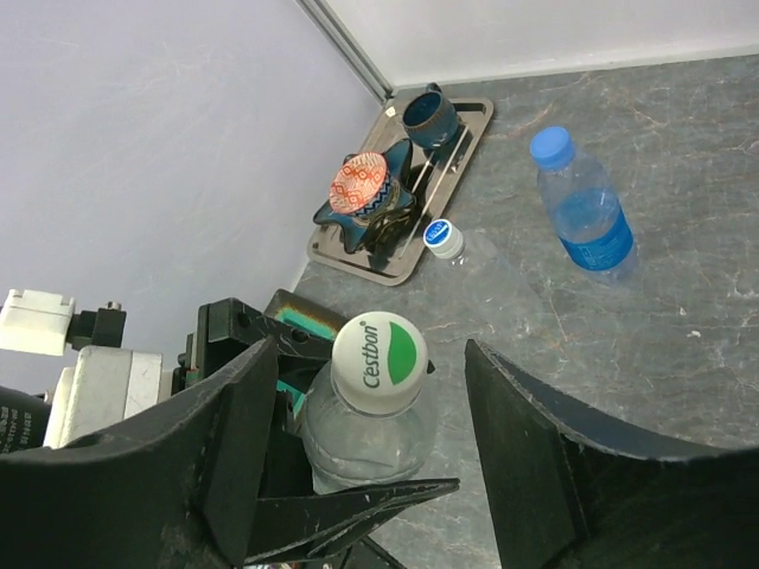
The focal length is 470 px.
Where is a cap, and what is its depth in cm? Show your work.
Location: (381, 356)
Edges: (380, 312), (380, 414)
Apparent size = 414 - 312 = 102 px
Real size: about 3.5 cm
Distance = focal length * real size / apparent size = 470 * 3.5 / 102 = 16.1 cm
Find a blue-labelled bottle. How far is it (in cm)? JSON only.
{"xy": [578, 195], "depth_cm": 40.1}
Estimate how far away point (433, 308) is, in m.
0.648
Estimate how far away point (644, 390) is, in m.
0.457
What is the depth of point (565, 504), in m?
0.073
